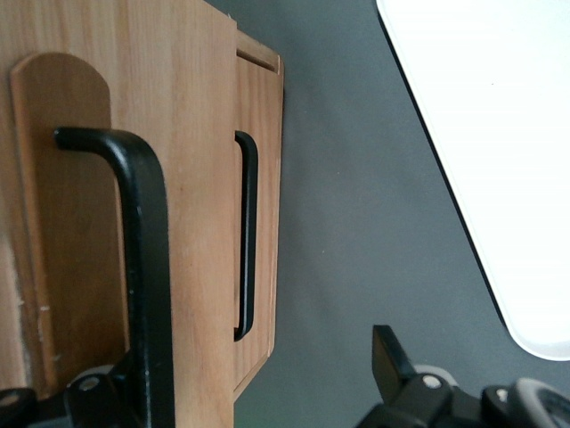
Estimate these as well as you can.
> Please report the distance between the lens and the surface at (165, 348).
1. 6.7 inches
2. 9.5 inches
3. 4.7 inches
3
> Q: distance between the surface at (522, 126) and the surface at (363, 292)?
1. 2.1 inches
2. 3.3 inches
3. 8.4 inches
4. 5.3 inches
3
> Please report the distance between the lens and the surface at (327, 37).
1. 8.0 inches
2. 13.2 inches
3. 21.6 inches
2
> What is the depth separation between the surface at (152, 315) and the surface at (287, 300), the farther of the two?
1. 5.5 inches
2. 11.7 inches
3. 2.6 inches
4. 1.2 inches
2
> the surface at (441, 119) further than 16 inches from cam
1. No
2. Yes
1
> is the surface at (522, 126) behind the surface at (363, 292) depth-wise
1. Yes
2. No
2
